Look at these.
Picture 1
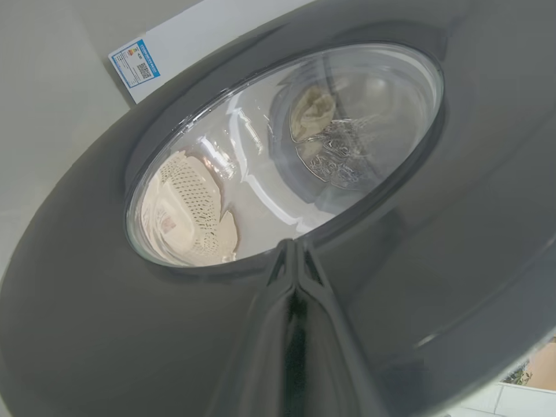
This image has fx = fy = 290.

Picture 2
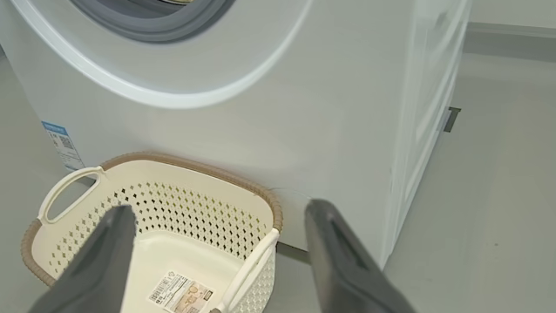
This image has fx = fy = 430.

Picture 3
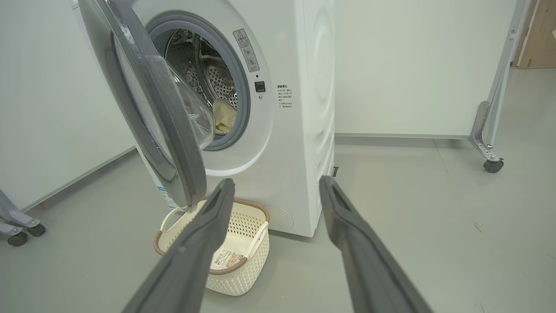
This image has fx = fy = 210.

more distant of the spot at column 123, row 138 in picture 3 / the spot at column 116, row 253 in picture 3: The spot at column 123, row 138 in picture 3
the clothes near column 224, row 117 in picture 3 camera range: 68.9 centimeters
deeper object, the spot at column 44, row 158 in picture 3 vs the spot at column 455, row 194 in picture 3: The spot at column 44, row 158 in picture 3
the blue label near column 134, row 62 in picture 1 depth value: 60.9 centimeters
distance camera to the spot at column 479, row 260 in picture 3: 53.3 centimeters
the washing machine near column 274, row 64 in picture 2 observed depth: 41.4 centimeters
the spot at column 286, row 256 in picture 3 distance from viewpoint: 62.6 centimeters
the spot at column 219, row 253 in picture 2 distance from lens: 60.7 centimeters
